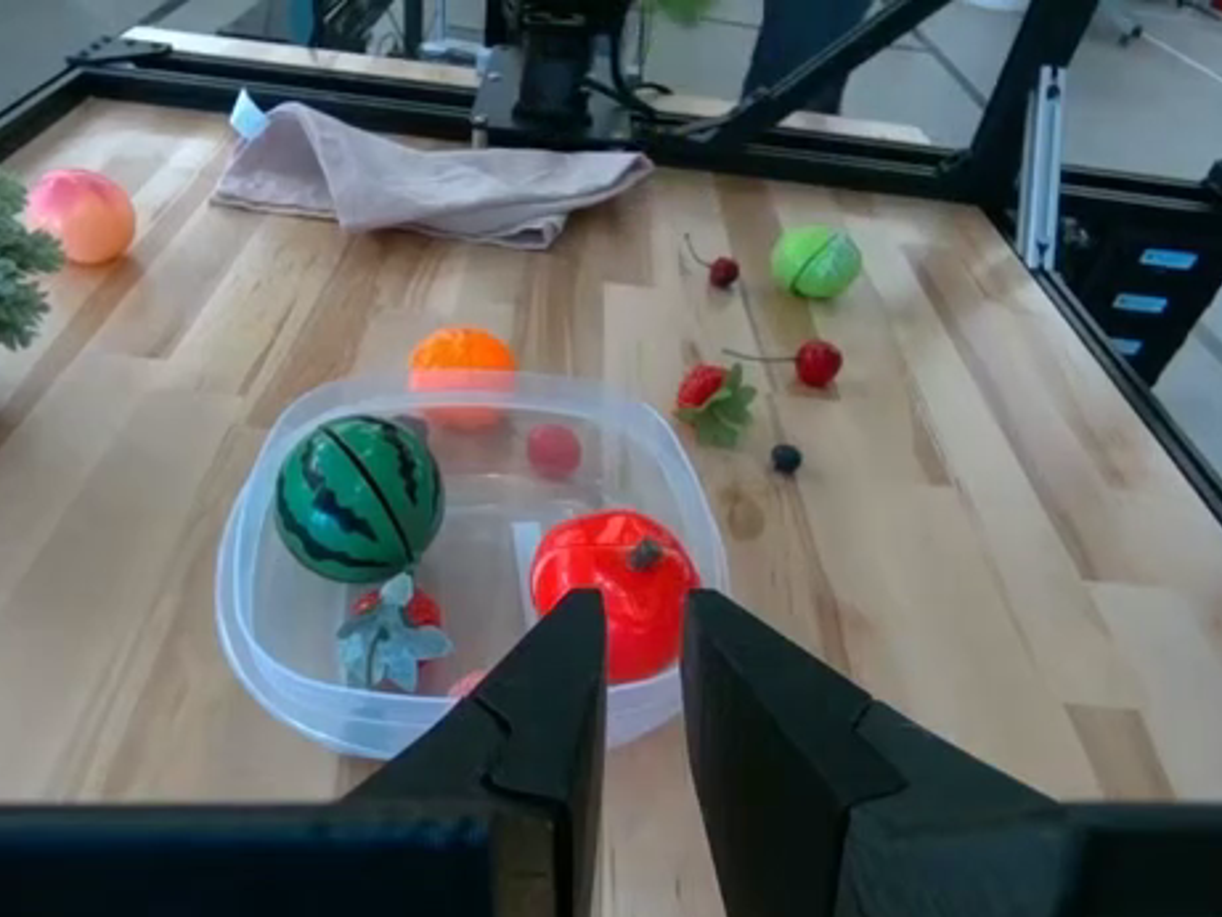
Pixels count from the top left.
If some code reports x(the striped green toy watermelon ball at (356, 502)) < x(the red ball at (552, 441)) for this photo, which way across the image, right or left, does its x-axis run?
right
If a curtain were drawn across the photo starting from the right edge, would the striped green toy watermelon ball at (356, 502) be hidden before the centre is?
no
